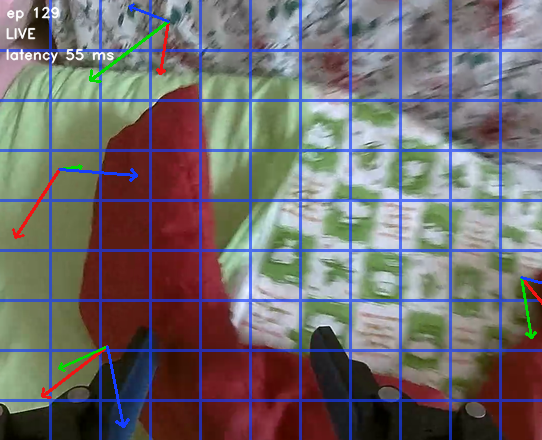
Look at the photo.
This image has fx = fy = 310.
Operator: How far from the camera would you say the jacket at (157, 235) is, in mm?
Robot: 136 millimetres
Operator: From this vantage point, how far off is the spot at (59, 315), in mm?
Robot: 184 millimetres
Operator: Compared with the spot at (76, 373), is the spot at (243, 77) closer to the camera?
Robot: no
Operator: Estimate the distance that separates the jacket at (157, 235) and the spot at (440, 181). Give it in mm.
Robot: 221 millimetres
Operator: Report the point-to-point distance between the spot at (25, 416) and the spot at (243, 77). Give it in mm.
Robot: 270 millimetres
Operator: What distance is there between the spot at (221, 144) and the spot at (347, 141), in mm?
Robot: 101 millimetres
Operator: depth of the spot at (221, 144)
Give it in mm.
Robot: 249 millimetres
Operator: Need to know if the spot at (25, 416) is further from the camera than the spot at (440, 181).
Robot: no
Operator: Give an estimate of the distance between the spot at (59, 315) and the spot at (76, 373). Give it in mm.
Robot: 47 millimetres
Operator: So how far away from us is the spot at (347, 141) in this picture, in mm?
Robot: 240 millimetres
